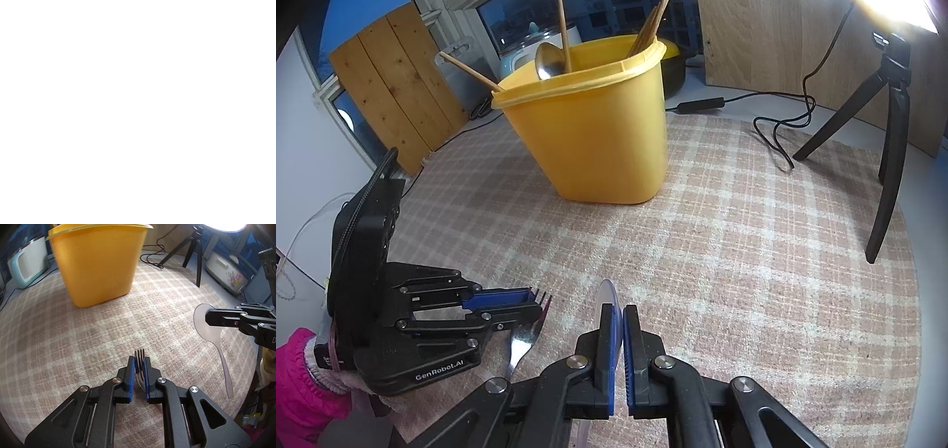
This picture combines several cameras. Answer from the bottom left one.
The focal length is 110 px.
depth at the surface at <189, 412> (centimetres) ... 4.8
range the metal fork seen at <139, 354> to the surface at <213, 364> (centimetres) ... 14.0
depth at the metal fork seen at <139, 354> (centimetres) ... 12.7
3D dist the surface at <132, 259> to the surface at <64, 364> (centimetres) ... 17.7
distance between the surface at <181, 389> and the surface at <189, 412> (centimetres) ... 2.2
